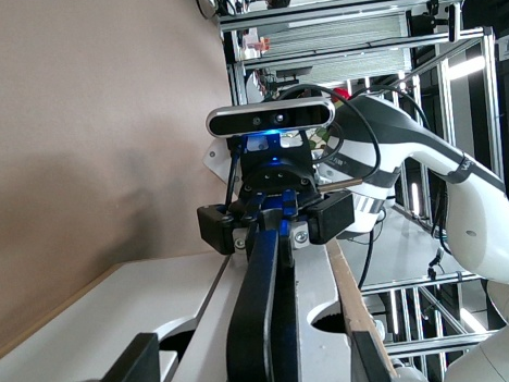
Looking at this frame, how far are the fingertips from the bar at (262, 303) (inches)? 0.8 inches
